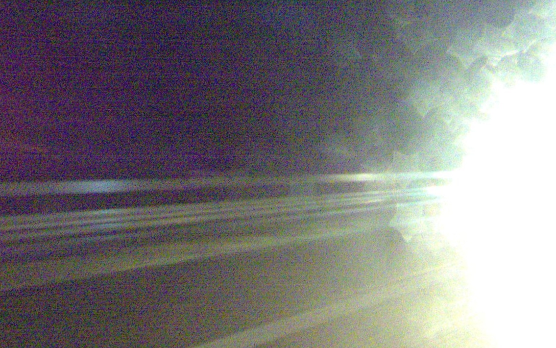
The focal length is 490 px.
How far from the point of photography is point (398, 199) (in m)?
12.5

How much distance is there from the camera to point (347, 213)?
1217cm

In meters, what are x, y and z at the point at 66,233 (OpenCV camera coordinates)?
(-2.86, 0.77, 6.46)

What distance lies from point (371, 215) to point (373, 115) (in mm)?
10436

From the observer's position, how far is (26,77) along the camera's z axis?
41.7 ft

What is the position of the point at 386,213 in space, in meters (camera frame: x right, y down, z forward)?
(2.71, 0.95, 12.39)

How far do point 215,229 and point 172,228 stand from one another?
104cm

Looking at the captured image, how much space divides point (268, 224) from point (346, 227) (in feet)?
5.31

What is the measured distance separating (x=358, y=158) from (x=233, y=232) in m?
12.3

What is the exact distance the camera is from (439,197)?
15.2 m

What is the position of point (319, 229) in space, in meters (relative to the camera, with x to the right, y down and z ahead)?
(0.79, 1.03, 9.56)

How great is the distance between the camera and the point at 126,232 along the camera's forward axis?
24.3ft

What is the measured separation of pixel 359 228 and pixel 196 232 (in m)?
3.65

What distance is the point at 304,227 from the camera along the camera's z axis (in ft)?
32.1

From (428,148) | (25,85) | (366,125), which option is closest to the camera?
(25,85)

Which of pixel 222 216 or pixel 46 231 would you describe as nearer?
pixel 46 231

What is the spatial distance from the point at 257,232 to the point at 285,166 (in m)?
6.80

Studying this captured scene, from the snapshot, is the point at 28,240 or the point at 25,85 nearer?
the point at 28,240

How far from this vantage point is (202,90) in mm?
14081

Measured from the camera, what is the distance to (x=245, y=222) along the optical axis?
30.3 ft

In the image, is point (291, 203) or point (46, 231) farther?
point (291, 203)

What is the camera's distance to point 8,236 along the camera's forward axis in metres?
5.92

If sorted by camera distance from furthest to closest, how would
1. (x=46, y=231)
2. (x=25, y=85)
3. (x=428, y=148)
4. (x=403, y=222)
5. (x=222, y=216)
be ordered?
(x=428, y=148) > (x=25, y=85) > (x=403, y=222) > (x=222, y=216) > (x=46, y=231)
